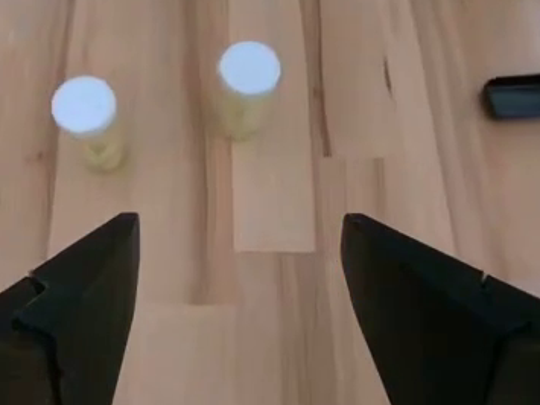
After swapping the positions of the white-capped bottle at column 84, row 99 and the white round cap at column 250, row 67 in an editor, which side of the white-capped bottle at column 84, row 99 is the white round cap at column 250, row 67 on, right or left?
left

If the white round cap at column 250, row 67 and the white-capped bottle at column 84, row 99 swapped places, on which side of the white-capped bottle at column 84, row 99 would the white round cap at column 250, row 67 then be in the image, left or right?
left

